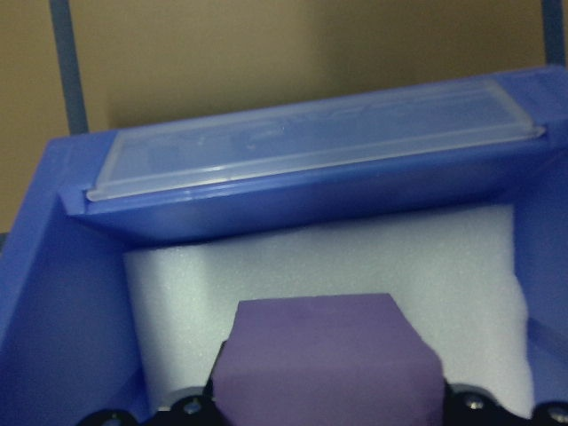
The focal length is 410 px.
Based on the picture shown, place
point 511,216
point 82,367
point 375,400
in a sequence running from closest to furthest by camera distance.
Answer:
point 375,400
point 82,367
point 511,216

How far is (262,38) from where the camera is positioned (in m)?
0.21

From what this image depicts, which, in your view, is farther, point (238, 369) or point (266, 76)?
point (266, 76)

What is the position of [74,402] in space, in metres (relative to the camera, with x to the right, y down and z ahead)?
(-0.073, 0.065, 0.140)

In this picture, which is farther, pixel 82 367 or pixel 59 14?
pixel 59 14

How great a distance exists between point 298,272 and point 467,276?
78 mm

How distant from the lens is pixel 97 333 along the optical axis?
0.524 ft

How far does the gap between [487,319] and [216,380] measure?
0.14 metres

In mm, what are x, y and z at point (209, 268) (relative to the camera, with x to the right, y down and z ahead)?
(-37, 26, 193)

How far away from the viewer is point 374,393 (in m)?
0.12

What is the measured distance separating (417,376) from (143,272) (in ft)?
0.43

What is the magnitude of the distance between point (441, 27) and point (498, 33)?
0.098 ft

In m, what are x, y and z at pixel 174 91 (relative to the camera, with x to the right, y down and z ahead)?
(-0.058, -0.062, 0.210)

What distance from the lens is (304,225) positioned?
0.19 m

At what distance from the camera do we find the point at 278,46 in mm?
205

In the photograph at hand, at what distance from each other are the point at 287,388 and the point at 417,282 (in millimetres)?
96

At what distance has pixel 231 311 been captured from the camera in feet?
0.64

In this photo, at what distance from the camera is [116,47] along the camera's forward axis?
20.9 centimetres

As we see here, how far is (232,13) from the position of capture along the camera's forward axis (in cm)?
20.7

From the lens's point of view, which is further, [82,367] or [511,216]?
[511,216]

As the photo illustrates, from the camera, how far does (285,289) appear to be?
19.4cm

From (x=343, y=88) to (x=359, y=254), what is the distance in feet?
0.28

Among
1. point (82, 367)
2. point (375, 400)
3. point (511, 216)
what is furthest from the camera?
point (511, 216)
